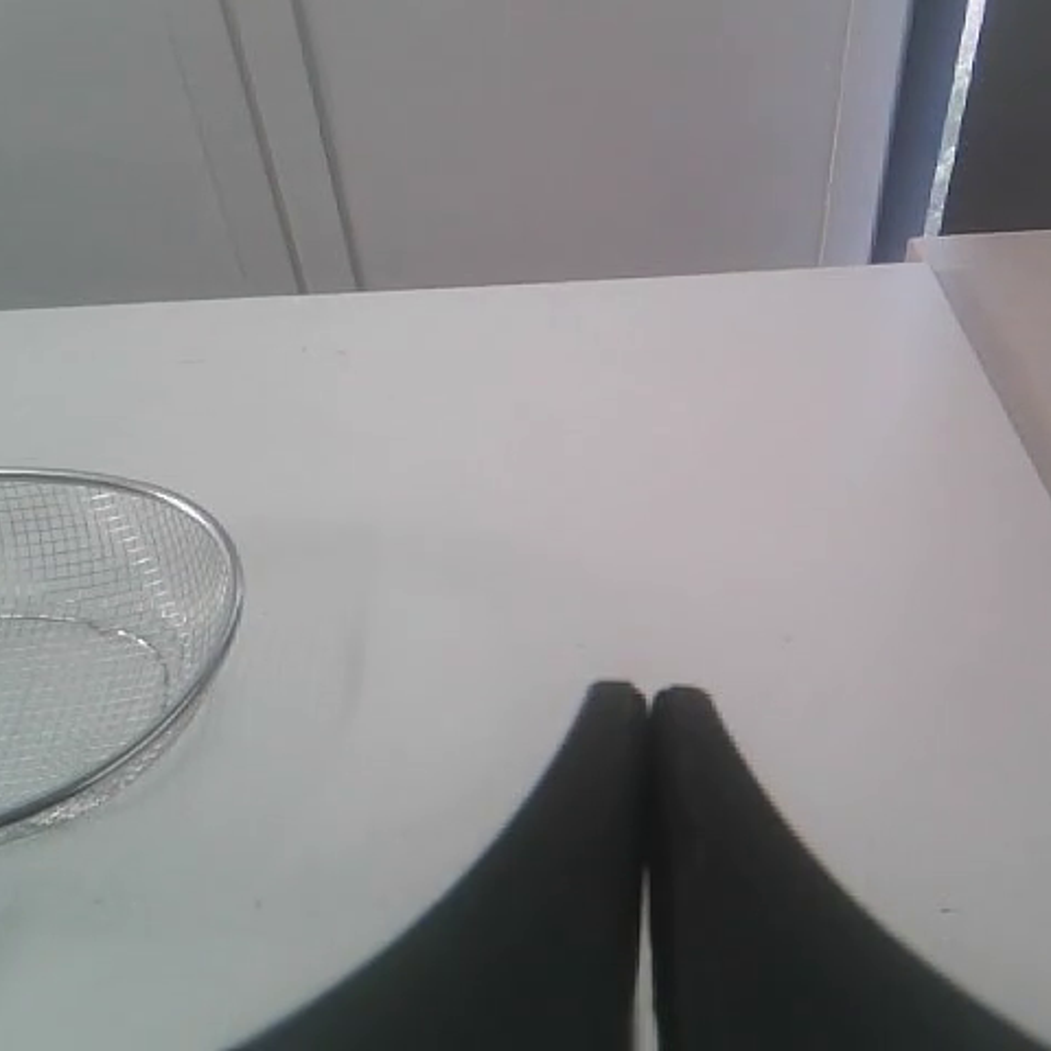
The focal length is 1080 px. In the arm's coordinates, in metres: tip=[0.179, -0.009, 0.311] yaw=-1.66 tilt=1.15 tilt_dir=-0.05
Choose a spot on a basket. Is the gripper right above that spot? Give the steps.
Basket: pixel (228, 592)
Going straight down, the gripper lands: below the image
Offset right in the image ≈ -0.209 m
Offset up in the image ≈ 0.255 m
Image right, in the arm's axes = (cos(yaw), sin(yaw)) = (cos(-1.66), sin(-1.66)) = (-0.089, -0.996)
Image up, in the arm's axes = (-sin(yaw), cos(yaw)) = (0.996, -0.089)
Move = offset right * image right + offset up * image up = -0.209 * (-0.089, -0.996) + 0.255 * (0.996, -0.089) = (0.273, 0.185) m
Target = tip + move = (0.179, -0.009) + (0.273, 0.185) = (0.452, 0.176) m
Distance to move = sqrt(0.273^2 + 0.185^2) = 0.330 m
Lined up (within 0.02 m)? 0.330 >= 0.02, so no
